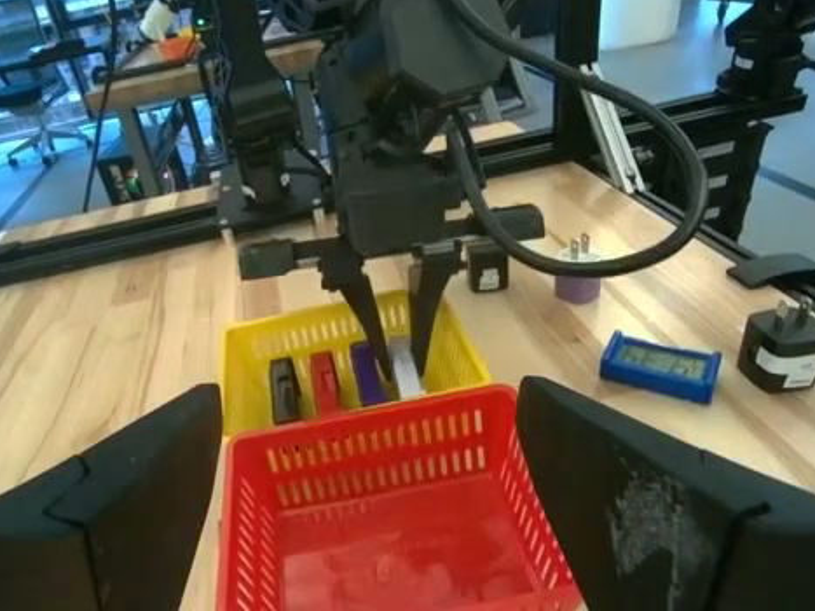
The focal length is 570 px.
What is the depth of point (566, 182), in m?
0.622
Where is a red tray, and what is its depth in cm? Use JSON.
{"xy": [384, 517], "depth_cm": 30.8}
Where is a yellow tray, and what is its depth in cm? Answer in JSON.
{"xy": [304, 332], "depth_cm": 39.8}
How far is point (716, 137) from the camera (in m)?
0.663
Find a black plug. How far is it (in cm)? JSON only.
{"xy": [787, 339], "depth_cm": 31.5}
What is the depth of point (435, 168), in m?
0.291
